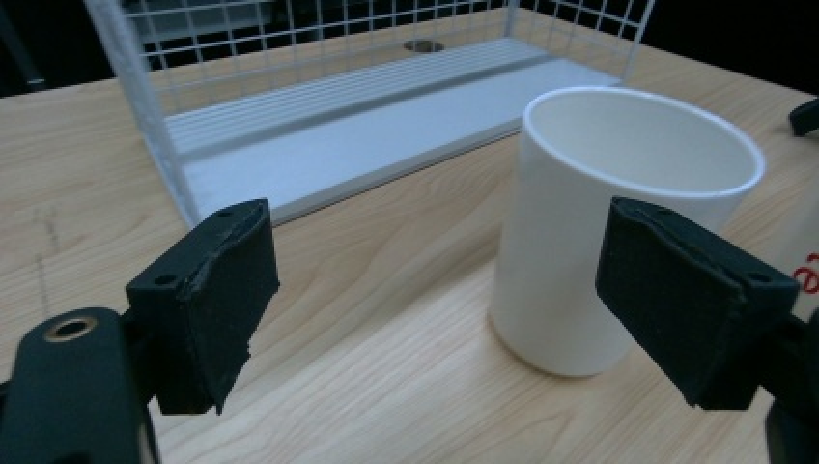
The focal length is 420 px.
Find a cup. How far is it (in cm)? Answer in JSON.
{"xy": [615, 140], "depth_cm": 18.1}
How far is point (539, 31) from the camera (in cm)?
58.0
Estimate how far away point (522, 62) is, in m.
0.455
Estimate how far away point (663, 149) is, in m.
0.173
